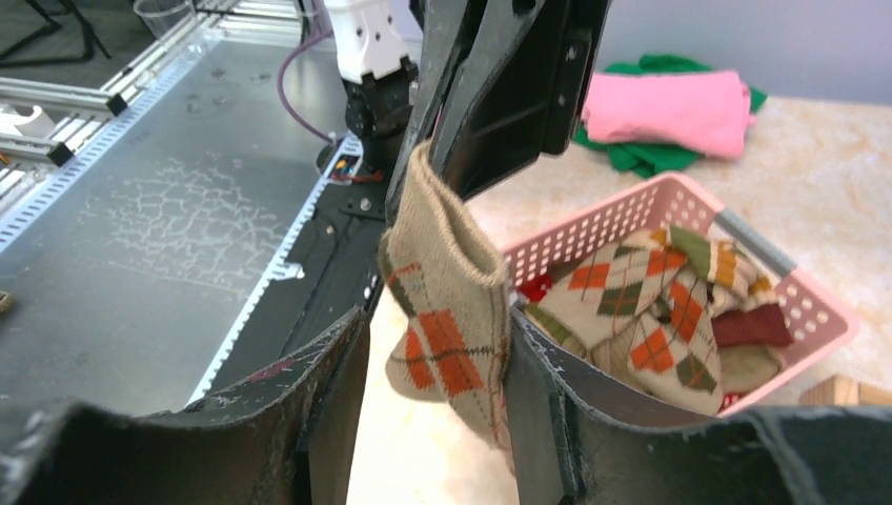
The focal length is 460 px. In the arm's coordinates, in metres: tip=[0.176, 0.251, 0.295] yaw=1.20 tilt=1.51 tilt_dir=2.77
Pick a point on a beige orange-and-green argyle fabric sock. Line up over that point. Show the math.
Beige orange-and-green argyle fabric sock: pixel (444, 268)
Spot straight below the gripper: (434, 318)
Gap right in the image ≈ 0.004 m
Gap up in the image ≈ -0.003 m
Image right, in the arm's axes = (cos(yaw), sin(yaw)) = (cos(1.20), sin(1.20)) = (0.362, 0.932)
Image up, in the arm's axes = (-sin(yaw), cos(yaw)) = (-0.932, 0.362)
Move = gap right · image right + gap up · image up = 0.004 · (0.362, 0.932) + (-0.003) · (-0.932, 0.362) = (0.004, 0.003) m
Target = tip + move = (0.176, 0.251) + (0.004, 0.003) = (0.180, 0.254) m
Length of the move = √(0.004² + 0.003²) = 0.005 m
Already lined up (within 0.02 m)? 0.005 < 0.02, so yes
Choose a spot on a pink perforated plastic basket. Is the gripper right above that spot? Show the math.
Pink perforated plastic basket: pixel (667, 200)
Spot straight below the gripper: (434, 318)
Gap right in the image ≈ 0.232 m
Gap up in the image ≈ 0.256 m
Image right, in the arm's axes = (cos(yaw), sin(yaw)) = (cos(1.20), sin(1.20)) = (0.362, 0.932)
Image up, in the arm's axes = (-sin(yaw), cos(yaw)) = (-0.932, 0.362)
Move = gap right · image right + gap up · image up = 0.232 · (0.362, 0.932) + 0.256 · (-0.932, 0.362) = (-0.155, 0.309) m
Target = tip + move = (0.176, 0.251) + (-0.155, 0.309) = (0.021, 0.560) m
Length of the move = √((-0.155)² + 0.309²) = 0.346 m
Lined up (within 0.02 m)? 0.346 ≥ 0.02, so no
